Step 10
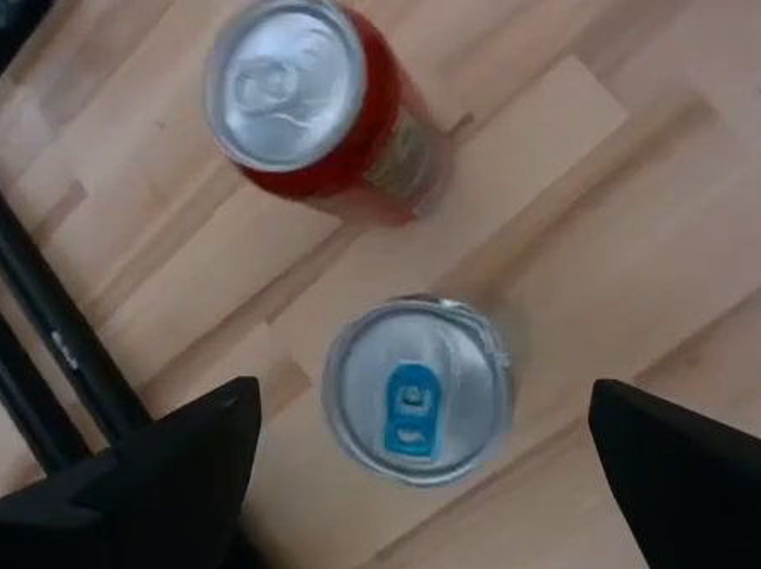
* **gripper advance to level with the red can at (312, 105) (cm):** 7.4
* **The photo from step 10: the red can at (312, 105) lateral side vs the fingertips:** left
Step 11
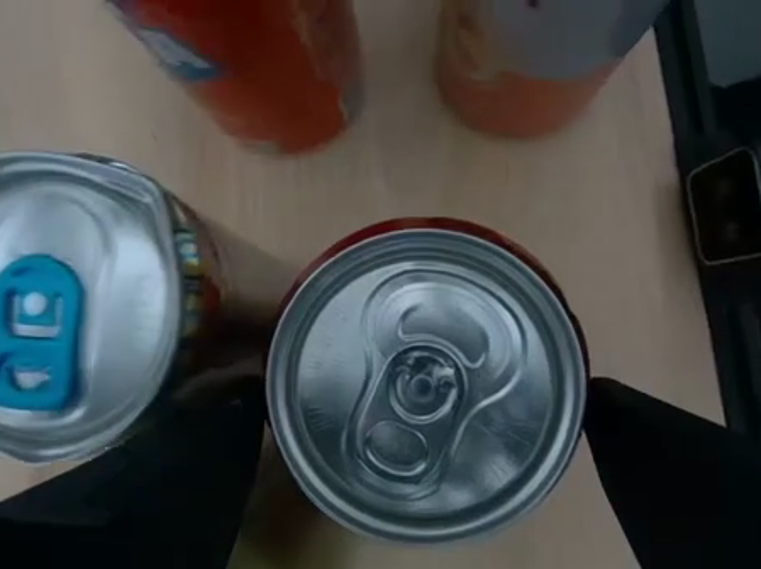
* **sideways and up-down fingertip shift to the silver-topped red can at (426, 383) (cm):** left: 0.2, then up: 1.1
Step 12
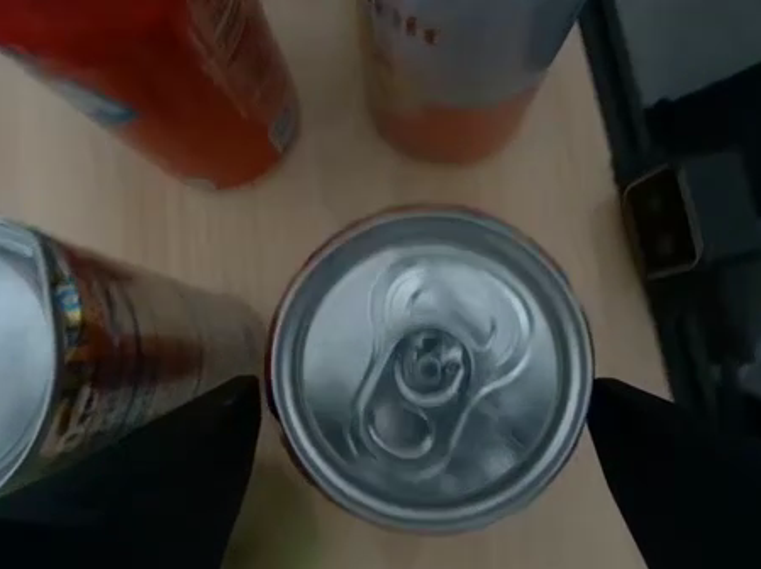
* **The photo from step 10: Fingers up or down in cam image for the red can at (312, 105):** up
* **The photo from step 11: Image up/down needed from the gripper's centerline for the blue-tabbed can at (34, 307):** up
